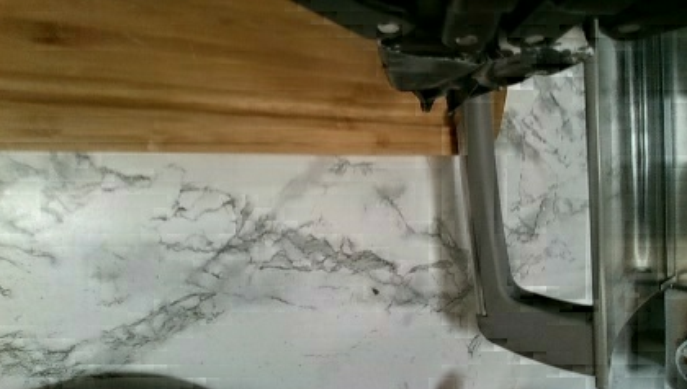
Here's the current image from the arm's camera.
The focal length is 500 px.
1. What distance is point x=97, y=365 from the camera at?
186 mm
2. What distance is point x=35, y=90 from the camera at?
158 mm
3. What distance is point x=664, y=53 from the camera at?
337 mm
